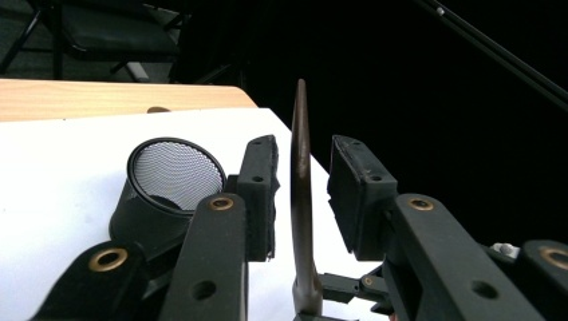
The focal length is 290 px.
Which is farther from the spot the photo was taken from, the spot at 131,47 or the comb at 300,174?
The spot at 131,47

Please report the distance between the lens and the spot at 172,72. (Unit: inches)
53.5 in

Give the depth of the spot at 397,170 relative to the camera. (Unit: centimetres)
116.5 cm

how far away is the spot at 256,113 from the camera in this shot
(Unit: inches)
24.1 in

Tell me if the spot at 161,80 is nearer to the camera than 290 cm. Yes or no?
Yes

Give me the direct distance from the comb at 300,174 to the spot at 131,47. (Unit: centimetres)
105.0 cm

